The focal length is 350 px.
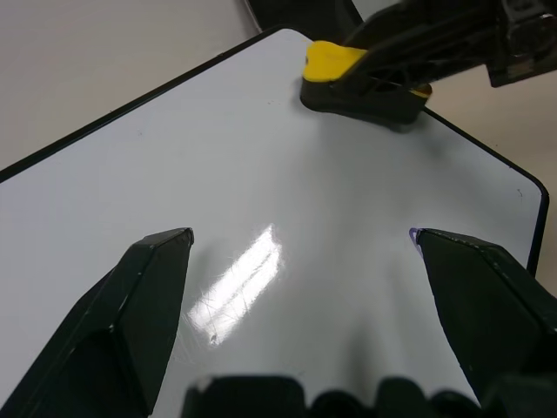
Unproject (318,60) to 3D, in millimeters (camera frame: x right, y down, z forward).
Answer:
(21, -80, 177)

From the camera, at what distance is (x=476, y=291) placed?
0.074m

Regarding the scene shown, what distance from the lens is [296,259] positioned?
134 millimetres

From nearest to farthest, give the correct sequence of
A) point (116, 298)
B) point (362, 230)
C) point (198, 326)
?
1. point (116, 298)
2. point (198, 326)
3. point (362, 230)

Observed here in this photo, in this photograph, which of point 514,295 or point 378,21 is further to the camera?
point 378,21

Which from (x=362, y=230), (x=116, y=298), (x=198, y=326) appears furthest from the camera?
(x=362, y=230)

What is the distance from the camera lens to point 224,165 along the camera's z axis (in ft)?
0.494

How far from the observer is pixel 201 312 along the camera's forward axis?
0.115 m

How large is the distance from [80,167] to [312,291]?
0.333ft

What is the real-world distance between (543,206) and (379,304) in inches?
4.87

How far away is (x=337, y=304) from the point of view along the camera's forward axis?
0.127 metres

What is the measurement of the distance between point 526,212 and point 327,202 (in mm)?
113

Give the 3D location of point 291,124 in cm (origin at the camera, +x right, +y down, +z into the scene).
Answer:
(0.8, -4.7, 17.7)

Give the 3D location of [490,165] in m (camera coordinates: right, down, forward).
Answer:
(0.122, -0.028, 0.192)

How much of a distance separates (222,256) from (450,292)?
0.077 m

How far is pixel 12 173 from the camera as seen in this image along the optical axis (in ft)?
0.405

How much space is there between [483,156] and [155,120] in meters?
0.180

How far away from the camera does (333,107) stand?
182 millimetres

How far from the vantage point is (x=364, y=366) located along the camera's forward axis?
11.6 cm

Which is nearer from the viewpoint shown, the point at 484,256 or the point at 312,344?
the point at 484,256

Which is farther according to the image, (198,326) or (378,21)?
(378,21)

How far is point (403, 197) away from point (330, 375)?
93 mm

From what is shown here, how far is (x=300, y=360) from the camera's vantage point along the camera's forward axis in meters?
0.114
